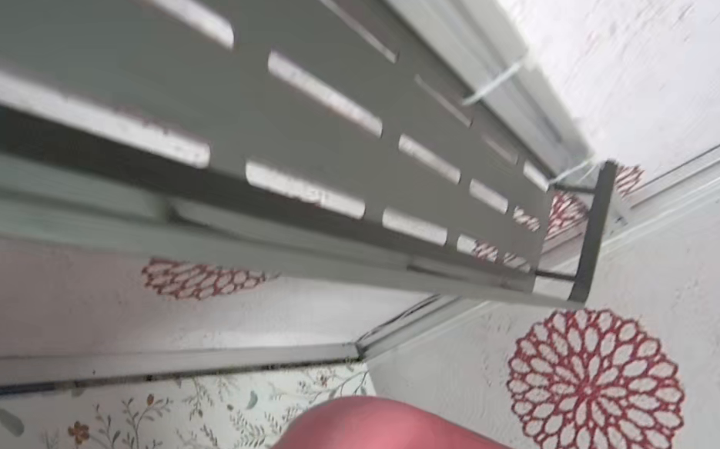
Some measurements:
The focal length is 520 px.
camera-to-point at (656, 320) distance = 27.4 inches
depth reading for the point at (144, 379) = 18.5 inches
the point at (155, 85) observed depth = 4.6 inches
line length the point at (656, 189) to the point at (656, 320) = 6.1 inches
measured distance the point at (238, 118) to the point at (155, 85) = 1.0 inches
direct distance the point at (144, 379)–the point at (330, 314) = 10.6 inches
